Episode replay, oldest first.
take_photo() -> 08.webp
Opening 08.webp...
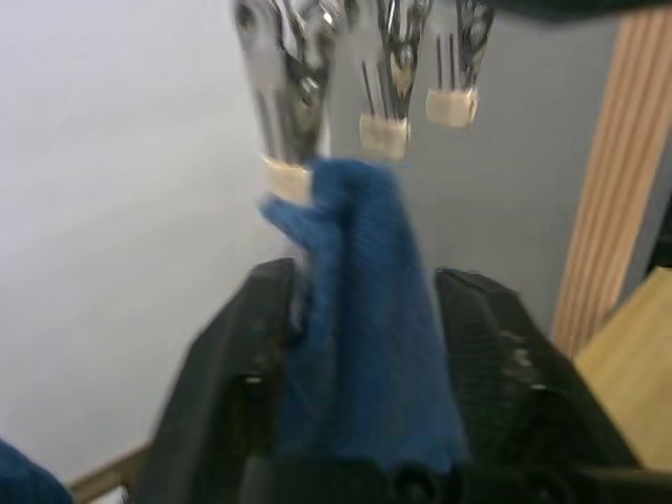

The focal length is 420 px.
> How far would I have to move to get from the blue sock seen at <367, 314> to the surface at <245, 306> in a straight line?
Around 27 mm
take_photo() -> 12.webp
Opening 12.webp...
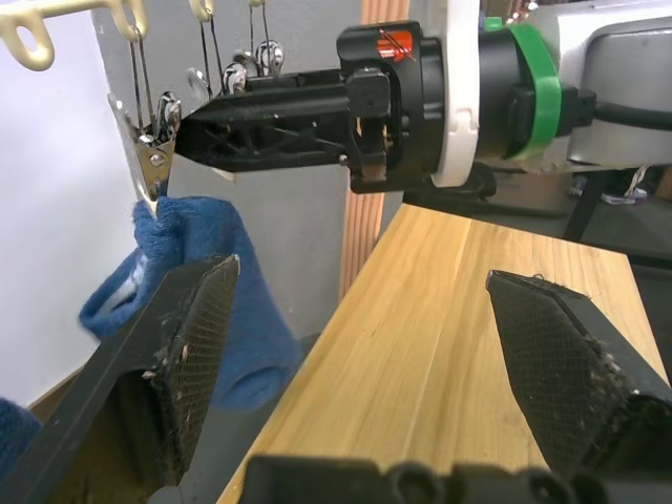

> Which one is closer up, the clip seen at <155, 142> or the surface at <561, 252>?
The clip seen at <155, 142>
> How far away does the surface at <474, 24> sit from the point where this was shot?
Around 131 mm
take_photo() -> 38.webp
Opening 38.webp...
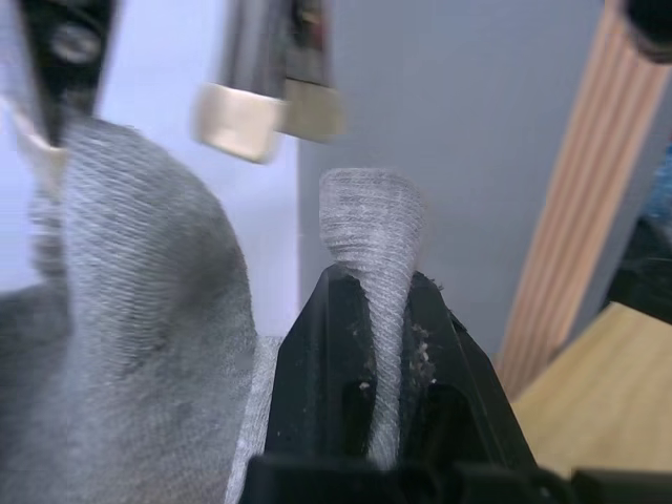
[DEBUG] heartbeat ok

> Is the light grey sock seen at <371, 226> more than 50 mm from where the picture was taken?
Yes
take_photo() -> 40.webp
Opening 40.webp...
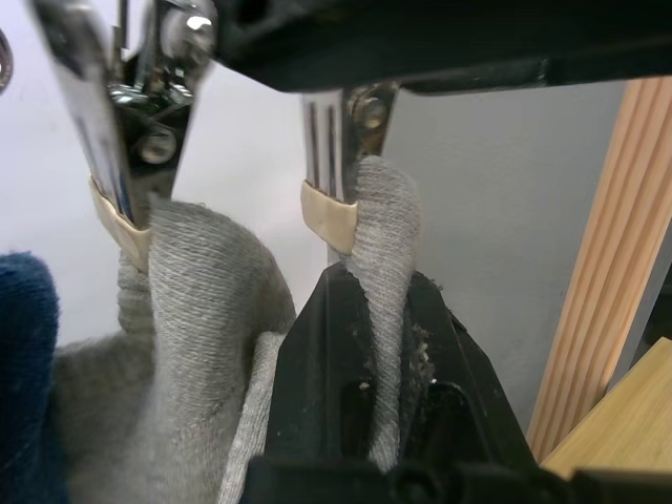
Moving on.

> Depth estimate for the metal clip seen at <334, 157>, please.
Around 80 mm
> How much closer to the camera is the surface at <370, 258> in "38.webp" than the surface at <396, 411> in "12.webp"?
240 mm
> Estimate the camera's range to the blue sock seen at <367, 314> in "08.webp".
Around 91 mm
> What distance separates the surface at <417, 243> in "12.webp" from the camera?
Around 539 mm
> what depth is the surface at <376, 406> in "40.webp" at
Around 69 mm
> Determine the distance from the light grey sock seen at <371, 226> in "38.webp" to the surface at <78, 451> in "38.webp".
Around 72 mm
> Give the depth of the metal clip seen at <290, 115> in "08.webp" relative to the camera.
Around 89 mm
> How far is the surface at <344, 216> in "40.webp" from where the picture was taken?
Around 84 mm
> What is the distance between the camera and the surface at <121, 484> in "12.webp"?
Around 62 mm
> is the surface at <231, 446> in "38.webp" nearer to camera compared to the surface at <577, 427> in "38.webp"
Yes
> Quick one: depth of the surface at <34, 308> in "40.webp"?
Around 91 mm
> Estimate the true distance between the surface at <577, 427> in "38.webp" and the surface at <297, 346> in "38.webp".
Around 294 mm
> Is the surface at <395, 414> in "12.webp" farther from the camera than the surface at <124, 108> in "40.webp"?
Yes
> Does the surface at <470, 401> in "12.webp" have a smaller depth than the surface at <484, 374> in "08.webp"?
No
